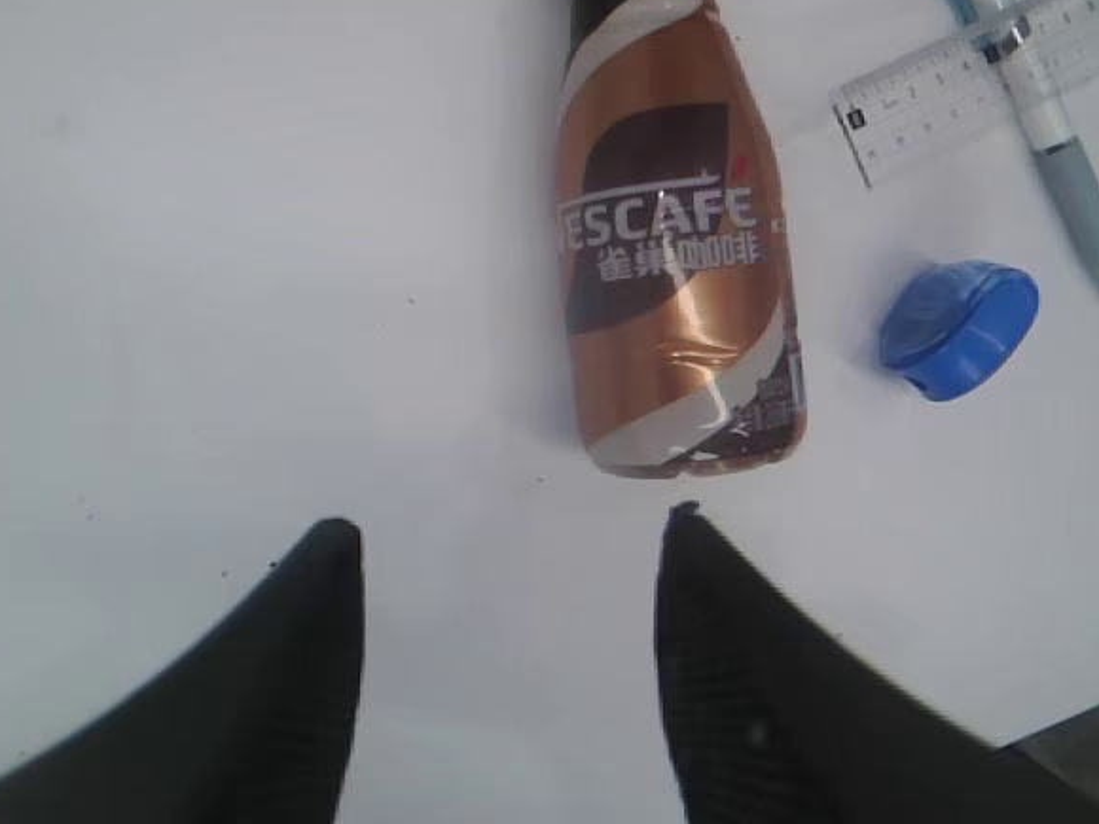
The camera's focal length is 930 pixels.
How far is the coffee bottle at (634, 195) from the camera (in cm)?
22.2
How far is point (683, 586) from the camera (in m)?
0.10
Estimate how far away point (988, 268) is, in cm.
25.4
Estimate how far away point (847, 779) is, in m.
0.07
